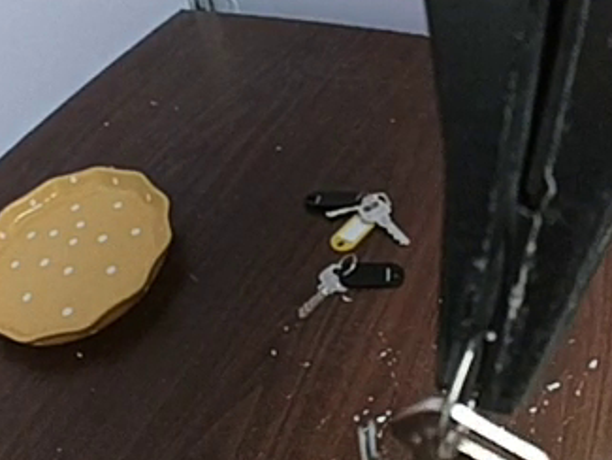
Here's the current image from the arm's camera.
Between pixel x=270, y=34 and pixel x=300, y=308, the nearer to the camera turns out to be pixel x=300, y=308.
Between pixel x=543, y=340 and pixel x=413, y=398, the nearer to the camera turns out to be pixel x=543, y=340.
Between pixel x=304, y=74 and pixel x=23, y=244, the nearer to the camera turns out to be pixel x=23, y=244.
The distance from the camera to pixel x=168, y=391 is 42cm.
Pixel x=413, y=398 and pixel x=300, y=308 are 11cm apart.
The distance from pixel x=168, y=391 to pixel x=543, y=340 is 38cm.
